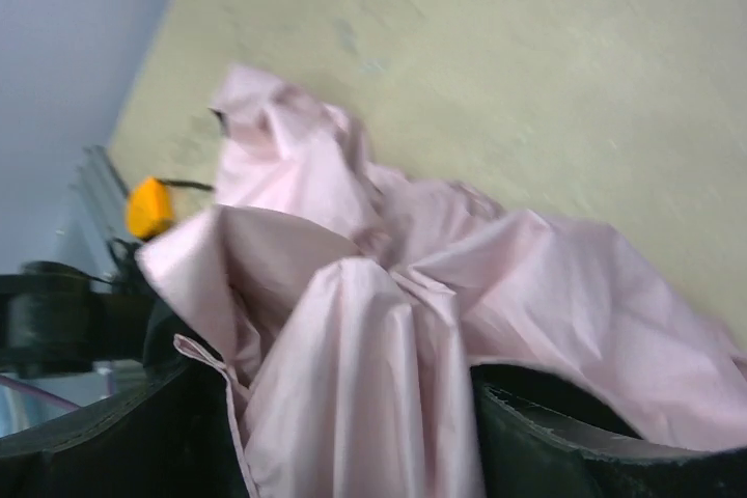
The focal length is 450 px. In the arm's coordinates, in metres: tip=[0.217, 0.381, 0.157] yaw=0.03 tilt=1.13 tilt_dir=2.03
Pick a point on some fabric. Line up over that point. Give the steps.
Fabric: pixel (359, 280)
Going straight down, the gripper lands at: (310, 365)
Offset right in the picture ≈ 0.040 m
Offset up in the picture ≈ 0.020 m
Picture right, in the arm's axes = (cos(yaw), sin(yaw)) = (cos(0.03), sin(0.03)) = (1.000, 0.030)
Picture up, in the arm's axes = (-sin(yaw), cos(yaw)) = (-0.030, 1.000)
Move = offset right * picture right + offset up * picture up = 0.040 * (1.000, 0.030) + 0.020 * (-0.030, 1.000) = (0.039, 0.021) m
Goal = tip + move = (0.217, 0.381) + (0.039, 0.021) = (0.256, 0.402) m
Length of the move = sqrt(0.039^2 + 0.021^2) = 0.044 m
Lined up to begin with (within 0.02 m)? 0.044 >= 0.02, so no
